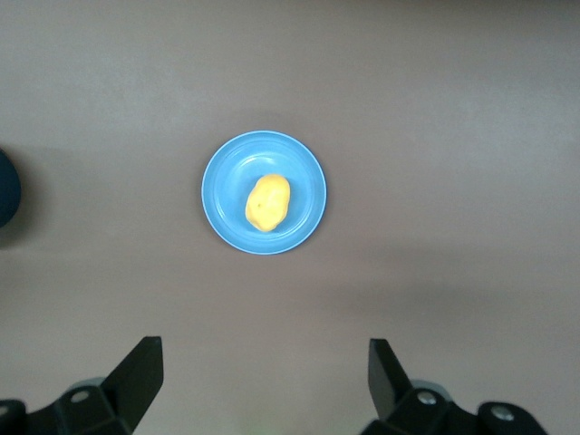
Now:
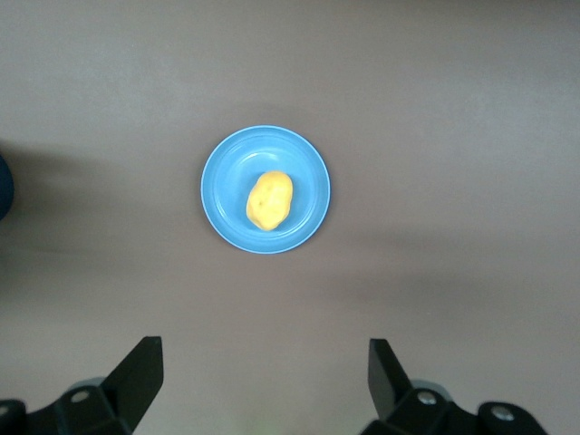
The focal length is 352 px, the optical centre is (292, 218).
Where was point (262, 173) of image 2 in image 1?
[261, 176]
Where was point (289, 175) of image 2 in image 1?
[287, 178]
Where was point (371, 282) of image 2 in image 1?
[366, 283]
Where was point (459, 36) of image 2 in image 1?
[448, 47]
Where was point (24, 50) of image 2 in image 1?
[33, 59]
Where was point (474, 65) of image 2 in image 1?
[463, 74]
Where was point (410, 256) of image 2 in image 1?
[404, 257]
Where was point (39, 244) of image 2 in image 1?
[43, 245]
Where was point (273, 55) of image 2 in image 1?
[271, 64]
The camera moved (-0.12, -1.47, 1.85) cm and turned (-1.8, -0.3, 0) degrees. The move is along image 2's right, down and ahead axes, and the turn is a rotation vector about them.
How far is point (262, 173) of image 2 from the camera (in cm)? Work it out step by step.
Match in image 1: (261, 176)
Lens distortion: small
Without the rotation = (261, 176) rotated by (1.8, 0.3, 0) degrees = (263, 165)
Disparity in y = 165 - 173 = -8 px, too small to triangulate
Estimated depth ≈ 55.4 cm
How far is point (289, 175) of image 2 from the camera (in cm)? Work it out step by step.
Match in image 1: (287, 178)
Lens distortion: small
Without the rotation = (287, 178) rotated by (1.8, 0.3, 0) degrees = (289, 167)
Disparity in y = 167 - 175 = -8 px, too small to triangulate
Estimated depth ≈ 55.5 cm
